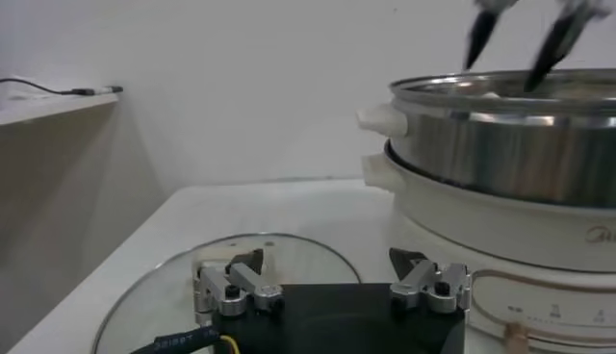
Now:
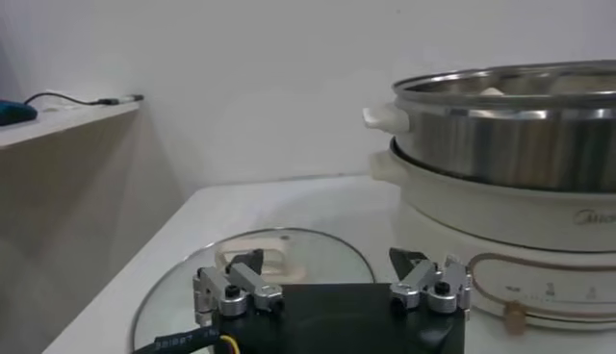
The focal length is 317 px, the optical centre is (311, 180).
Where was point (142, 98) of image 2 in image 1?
[122, 90]
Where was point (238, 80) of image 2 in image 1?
[225, 75]
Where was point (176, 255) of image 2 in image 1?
[151, 260]
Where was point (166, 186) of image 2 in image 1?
[145, 184]
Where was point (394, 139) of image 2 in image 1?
[388, 143]
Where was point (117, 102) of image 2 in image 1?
[93, 93]
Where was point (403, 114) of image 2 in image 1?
[401, 116]
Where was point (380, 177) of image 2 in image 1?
[373, 183]
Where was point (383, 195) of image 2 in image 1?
[373, 201]
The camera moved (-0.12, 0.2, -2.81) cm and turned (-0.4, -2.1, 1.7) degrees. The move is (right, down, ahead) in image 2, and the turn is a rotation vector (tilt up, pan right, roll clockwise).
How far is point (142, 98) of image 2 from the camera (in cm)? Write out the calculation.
Match in image 1: (122, 90)
Lens distortion: small
Corrected for the turn = (122, 90) rotated by (0.4, 2.1, -1.7) degrees = (135, 95)
Disparity in x = 135 - 142 = -7 px, too small to triangulate
Depth by eye: about 67.3 cm
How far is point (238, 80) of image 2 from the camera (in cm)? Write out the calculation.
Match in image 1: (225, 75)
Lens distortion: small
Corrected for the turn = (225, 75) rotated by (0.4, 2.1, -1.7) degrees = (234, 76)
Disparity in x = 234 - 238 = -4 px, too small to triangulate
Depth by eye: about 65.5 cm
